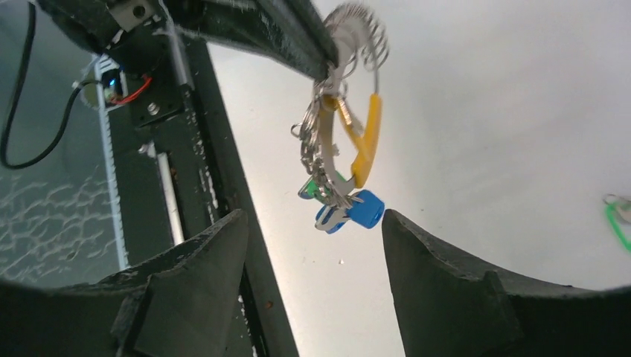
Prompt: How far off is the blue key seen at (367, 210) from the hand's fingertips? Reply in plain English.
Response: The gap between the jaw tips and the blue key seen at (367, 210) is about 0.038 meters.

